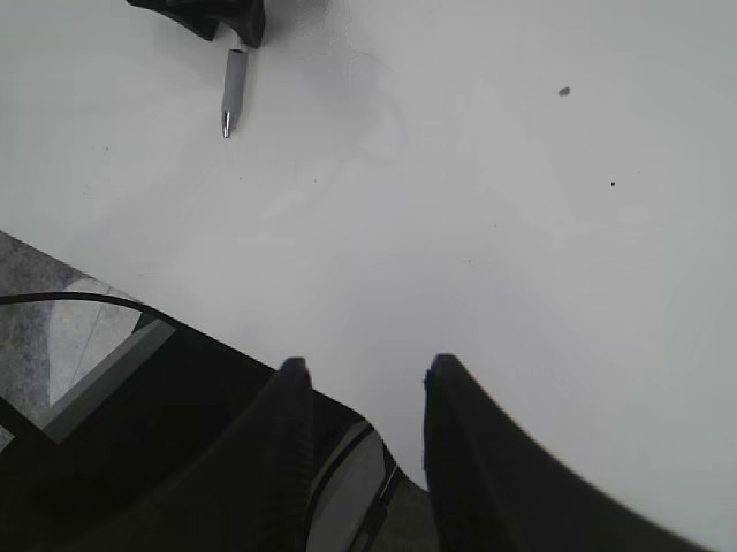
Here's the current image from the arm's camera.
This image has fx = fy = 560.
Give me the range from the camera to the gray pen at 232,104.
Roughly 0.368 meters.
